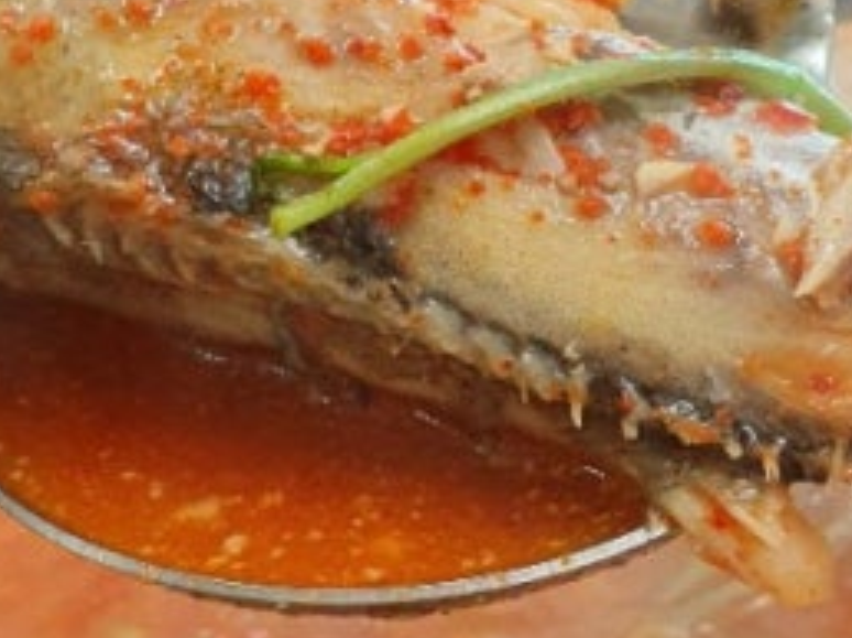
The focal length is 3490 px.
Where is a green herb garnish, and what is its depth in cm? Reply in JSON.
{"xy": [530, 97], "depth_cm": 42.8}
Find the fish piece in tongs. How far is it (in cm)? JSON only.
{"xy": [579, 282], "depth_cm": 43.0}
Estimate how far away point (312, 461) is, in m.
0.46
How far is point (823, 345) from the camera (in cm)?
42.6
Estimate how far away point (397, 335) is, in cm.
43.5
